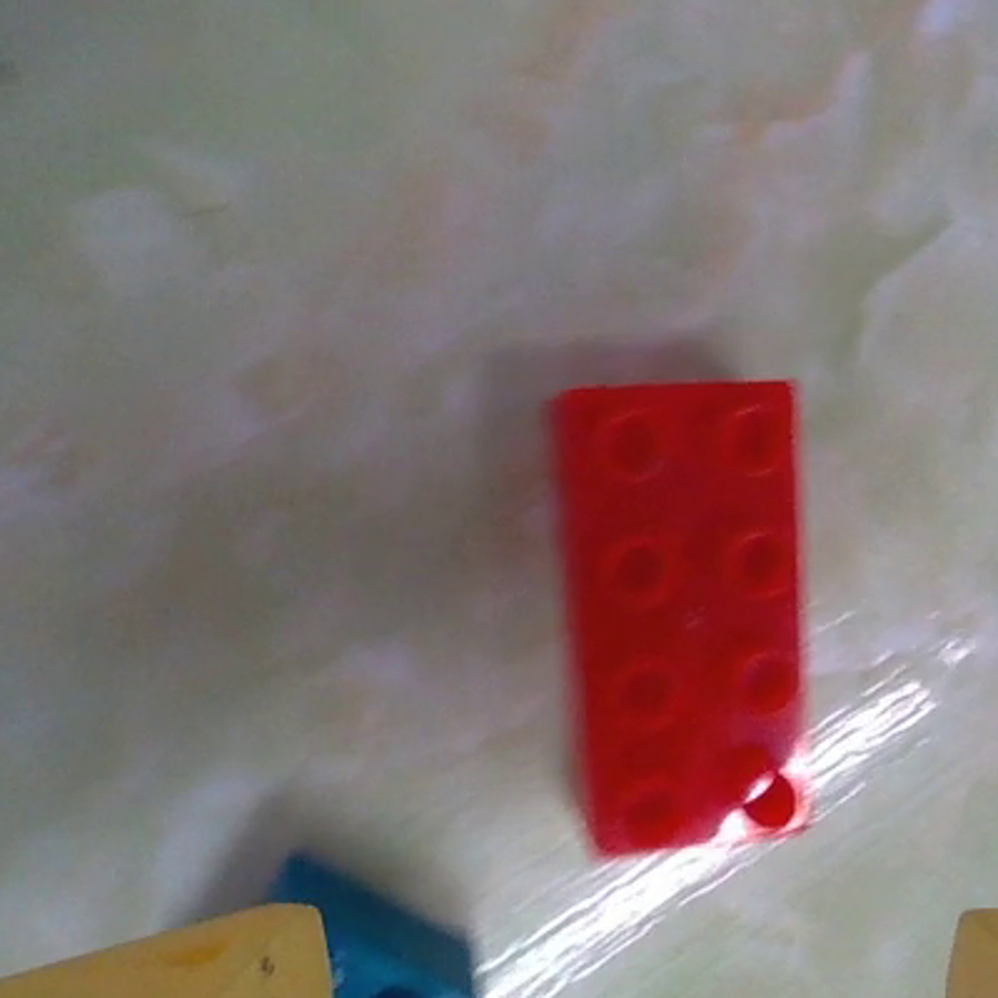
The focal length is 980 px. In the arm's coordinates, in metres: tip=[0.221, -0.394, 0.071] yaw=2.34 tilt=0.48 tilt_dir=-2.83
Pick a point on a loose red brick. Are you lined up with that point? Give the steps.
Loose red brick: at (677, 615)
Going straight down, the gripper lands at: (575, 784)
Gap right in the image ≈ 0.014 m
Gap up in the image ≈ 0.023 m
Image right, in the arm's axes = (cos(yaw), sin(yaw)) = (cos(2.34), sin(2.34)) = (-0.696, 0.718)
Image up, in the arm's axes = (-sin(yaw), cos(yaw)) = (-0.718, -0.696)
Move = gap right * image right + gap up * image up = 0.014 * (-0.696, 0.718) + 0.023 * (-0.718, -0.696) = (-0.026, -0.006) m
New position = tip + move = (0.221, -0.394) + (-0.026, -0.006) = (0.195, -0.400) m
Length of the move = sqrt((-0.026)^2 + (-0.006)^2) = 0.027 m
Lined up (within 0.02 m)? 0.027 >= 0.02, so no
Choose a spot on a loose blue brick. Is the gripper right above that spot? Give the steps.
Loose blue brick: at (365, 974)
Going straight down, the gripper lands at: (575, 784)
Gap right in the image ≈ -0.027 m
Gap up in the image ≈ -0.025 m
Image right, in the arm's axes = (cos(yaw), sin(yaw)) = (cos(2.34), sin(2.34)) = (-0.696, 0.718)
Image up, in the arm's axes = (-sin(yaw), cos(yaw)) = (-0.718, -0.696)
Move = gap right * image right + gap up * image up = -0.027 * (-0.696, 0.718) + (-0.025) * (-0.718, -0.696) = (0.037, -0.002) m
New position = tip + move = (0.221, -0.394) + (0.037, -0.002) = (0.258, -0.396) m
Length of the move = sqrt(0.037^2 + (-0.002)^2) = 0.037 m
Lined up (within 0.02 m)? 0.037 >= 0.02, so no
